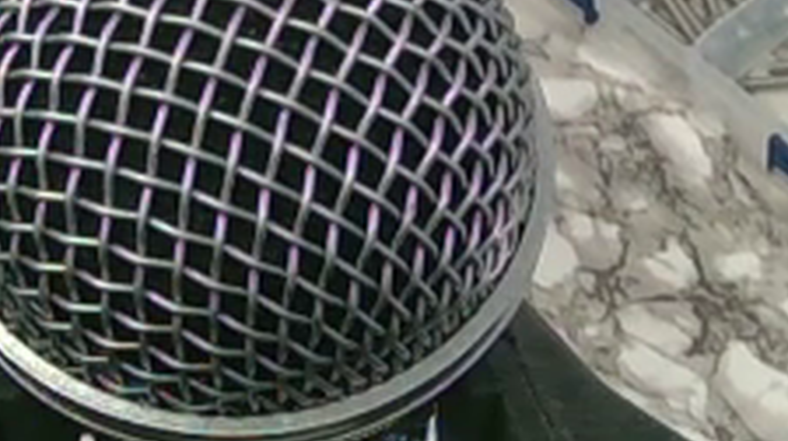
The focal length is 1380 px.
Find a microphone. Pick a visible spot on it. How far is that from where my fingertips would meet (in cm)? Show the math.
Where the fingertips would meet: at (264, 308), depth ≈ 14.9 cm
Microphone: at (236, 187), depth ≈ 9.3 cm
Forward = object depth - fingertip depth = 9.3 - 14.9 = -5.6 cm
Right of the fingertips ≈ 0.0 cm
Down from the fingertips ≈ -1.6 cm
Distance = sqrt(forward^2 + right^2 + down^2) = sqrt((-5.6)^2 + 0.0^2 + (-1.6)^2) = 5.8 cm
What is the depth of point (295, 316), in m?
0.10
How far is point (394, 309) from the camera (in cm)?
10.0
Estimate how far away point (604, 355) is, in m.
0.48
